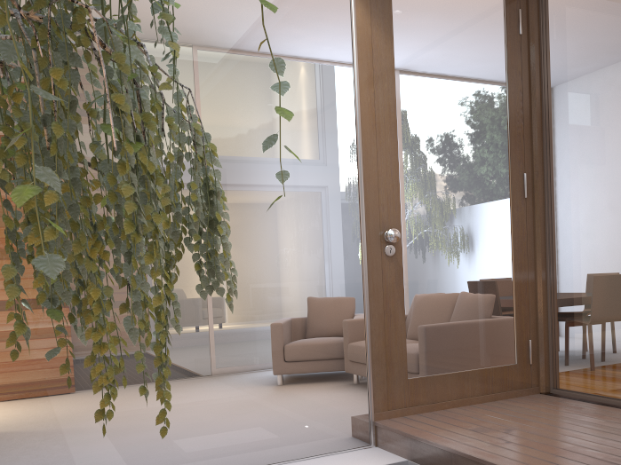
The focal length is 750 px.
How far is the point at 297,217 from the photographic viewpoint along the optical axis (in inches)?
153

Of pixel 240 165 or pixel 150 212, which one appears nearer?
pixel 150 212

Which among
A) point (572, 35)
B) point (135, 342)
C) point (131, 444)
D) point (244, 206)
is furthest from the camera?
point (572, 35)

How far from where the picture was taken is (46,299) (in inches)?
63.3

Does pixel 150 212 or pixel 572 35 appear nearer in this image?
pixel 150 212

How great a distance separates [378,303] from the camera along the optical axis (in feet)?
13.0

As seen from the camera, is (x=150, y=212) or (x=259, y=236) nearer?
(x=150, y=212)

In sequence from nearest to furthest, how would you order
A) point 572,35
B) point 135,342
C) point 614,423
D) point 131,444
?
point 135,342
point 614,423
point 131,444
point 572,35

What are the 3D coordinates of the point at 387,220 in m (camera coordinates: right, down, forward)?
(0.39, -0.07, 4.03)

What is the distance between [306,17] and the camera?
398 cm

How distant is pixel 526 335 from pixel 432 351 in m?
0.63

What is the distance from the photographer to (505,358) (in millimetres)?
4222

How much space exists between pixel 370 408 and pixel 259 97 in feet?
5.40

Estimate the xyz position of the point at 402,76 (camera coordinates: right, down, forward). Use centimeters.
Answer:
(47, -83, 413)

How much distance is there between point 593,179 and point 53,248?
3298 mm

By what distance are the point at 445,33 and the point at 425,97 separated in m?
0.38

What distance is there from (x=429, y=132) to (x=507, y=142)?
511mm

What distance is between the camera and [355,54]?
13.2 ft

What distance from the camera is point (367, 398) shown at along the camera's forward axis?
3930 mm

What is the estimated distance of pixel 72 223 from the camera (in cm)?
133

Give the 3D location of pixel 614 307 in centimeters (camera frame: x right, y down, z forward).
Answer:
(158, 38, 373)

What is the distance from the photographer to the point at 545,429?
10.8 ft

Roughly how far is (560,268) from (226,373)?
191cm
